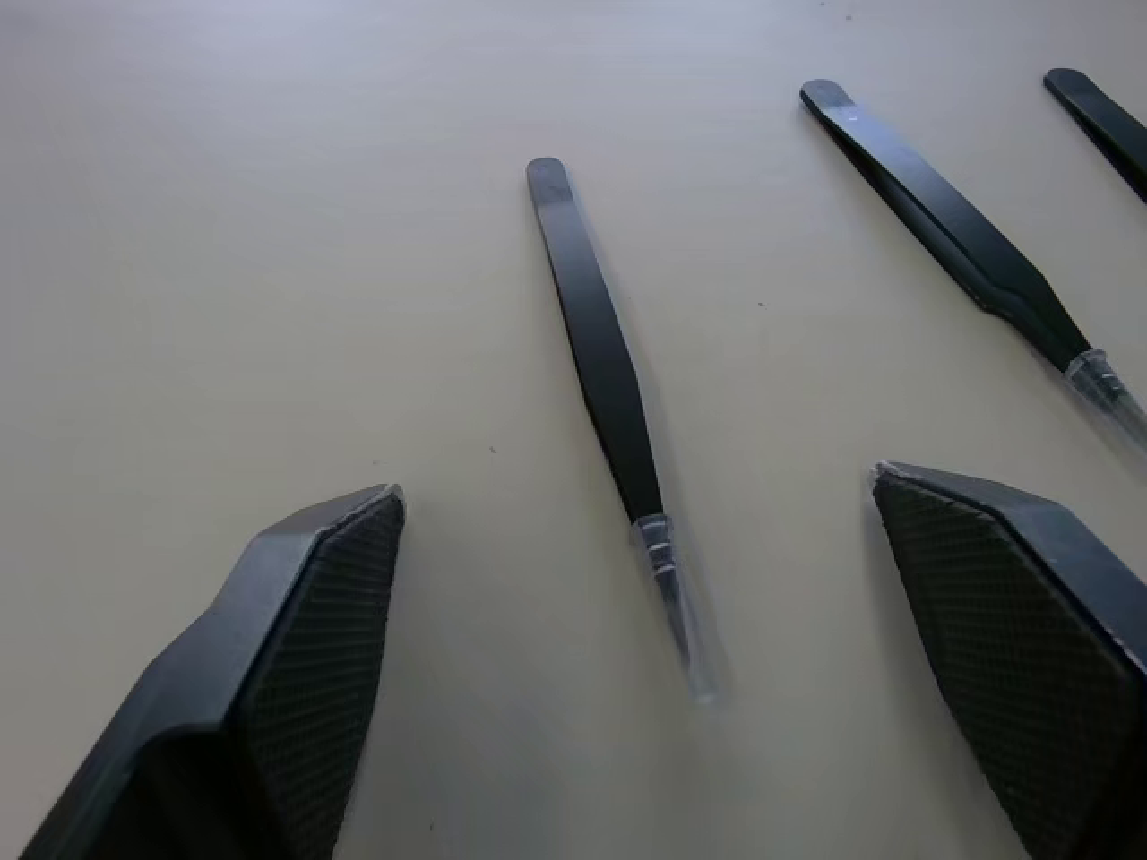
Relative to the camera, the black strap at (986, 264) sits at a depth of 12.6 cm.
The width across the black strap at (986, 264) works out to 1.2 cm.
